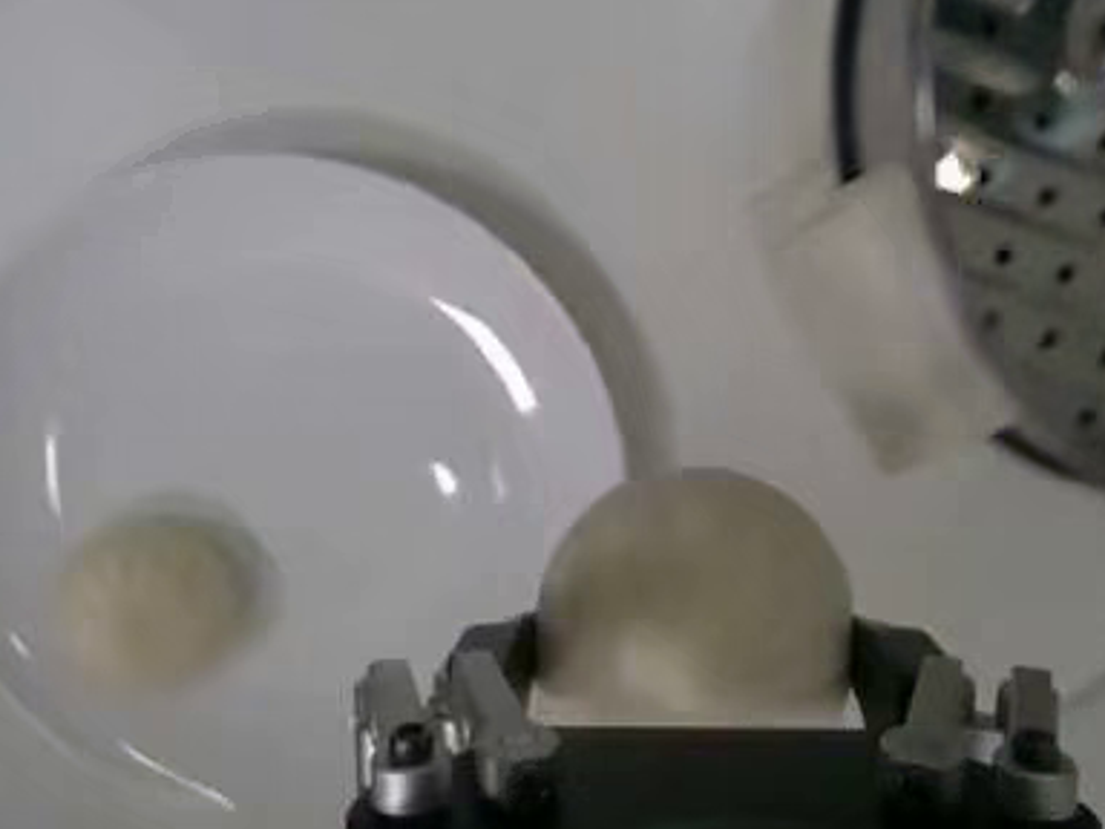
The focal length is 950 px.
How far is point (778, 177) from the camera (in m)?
0.46
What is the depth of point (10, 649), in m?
0.46
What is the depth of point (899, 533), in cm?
50.6
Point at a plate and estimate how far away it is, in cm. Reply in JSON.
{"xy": [269, 355], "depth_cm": 44.3}
